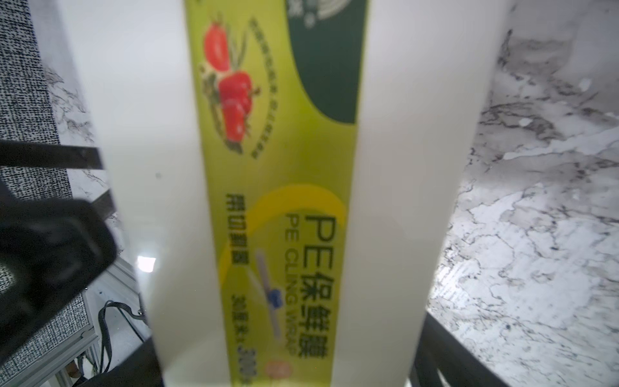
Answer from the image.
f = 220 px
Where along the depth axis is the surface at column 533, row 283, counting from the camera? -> roughly 134 mm
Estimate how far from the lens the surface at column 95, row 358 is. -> roughly 462 mm
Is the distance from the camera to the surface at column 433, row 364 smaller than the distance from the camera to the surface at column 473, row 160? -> yes
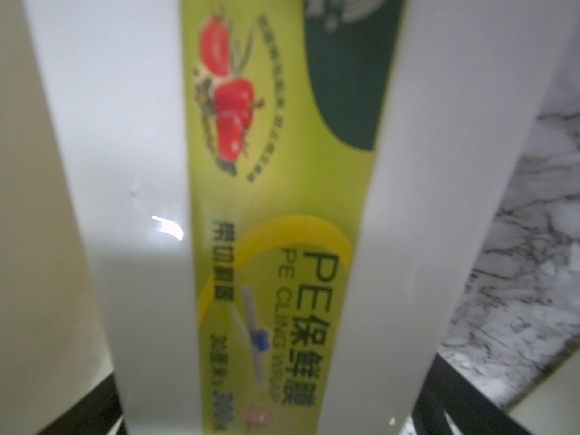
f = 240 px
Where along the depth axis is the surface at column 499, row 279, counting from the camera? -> roughly 87 mm
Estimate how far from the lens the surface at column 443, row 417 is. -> roughly 73 mm
